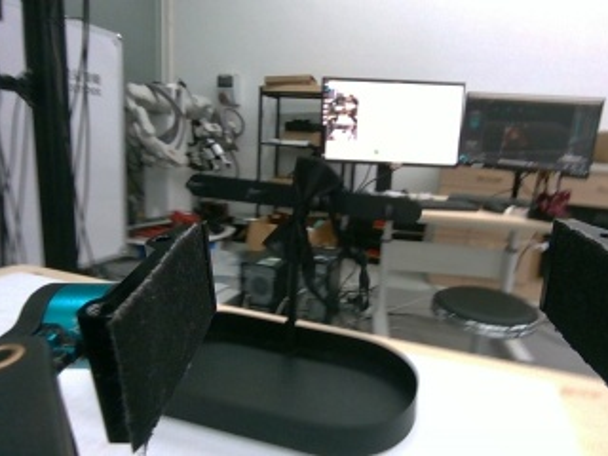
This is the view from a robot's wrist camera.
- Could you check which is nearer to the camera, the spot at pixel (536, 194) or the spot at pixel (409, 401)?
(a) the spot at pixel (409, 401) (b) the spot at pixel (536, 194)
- a
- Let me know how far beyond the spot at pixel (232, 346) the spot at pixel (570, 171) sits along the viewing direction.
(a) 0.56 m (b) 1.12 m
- b
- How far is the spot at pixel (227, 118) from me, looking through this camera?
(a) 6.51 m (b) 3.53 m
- b
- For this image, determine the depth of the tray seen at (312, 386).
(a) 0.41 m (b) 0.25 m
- a
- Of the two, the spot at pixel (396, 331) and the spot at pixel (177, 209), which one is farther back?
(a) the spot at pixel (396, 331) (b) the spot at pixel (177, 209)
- b
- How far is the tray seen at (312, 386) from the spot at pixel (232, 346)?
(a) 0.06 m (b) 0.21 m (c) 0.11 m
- c
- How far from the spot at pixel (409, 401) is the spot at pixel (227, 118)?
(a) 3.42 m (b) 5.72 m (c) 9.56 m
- a
